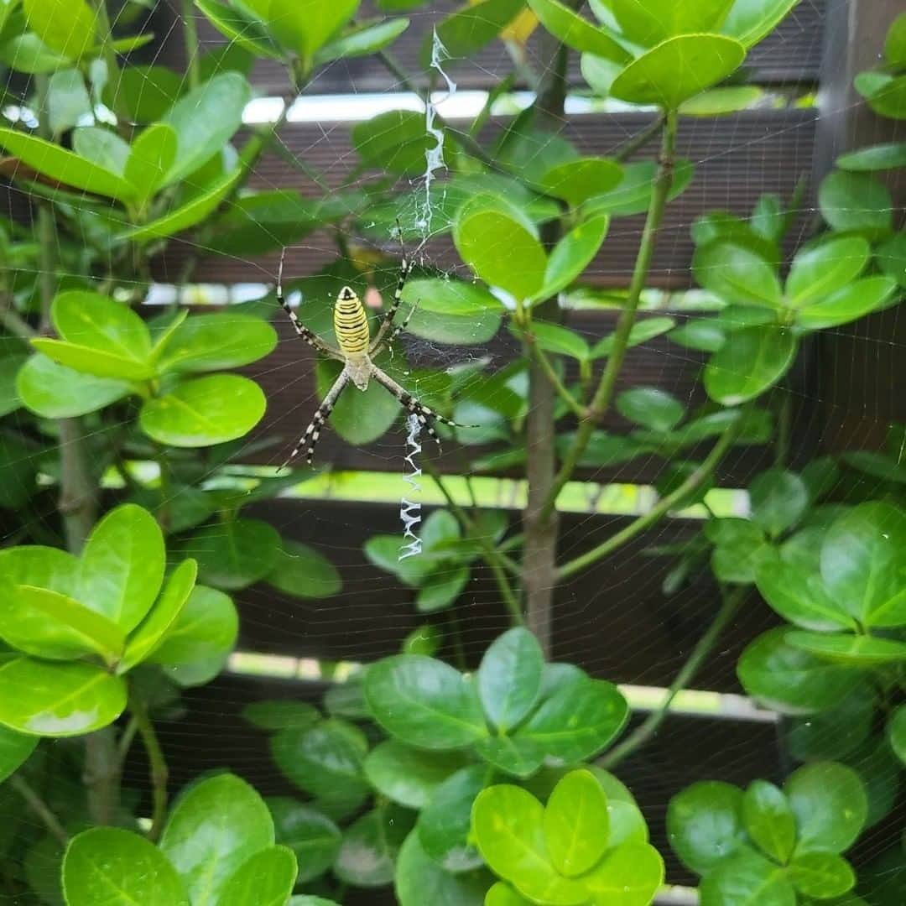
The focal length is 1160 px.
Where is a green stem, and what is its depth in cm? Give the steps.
Pixel: (626, 315)
Opposite edges: (547, 516), (675, 113)
Span in the image = sqrt((675 - 547)**2 + (516 - 113)**2) = 423 px
True span ~ 12.1 cm
Depth = focal length * true span / span in the image = 1160 * 12.1 / 423 = 33.2 cm
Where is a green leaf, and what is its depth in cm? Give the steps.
Pixel: (679, 69)
Opposite edges: (611, 92), (742, 47)
Span in the image = sqrt((742 - 611)**2 + (92 - 47)**2) = 139 px
True span ~ 3.3 cm
Depth = focal length * true span / span in the image = 1160 * 3.3 / 139 = 27.5 cm
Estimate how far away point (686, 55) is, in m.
0.28
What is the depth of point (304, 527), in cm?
43.4
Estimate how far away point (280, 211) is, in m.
0.34
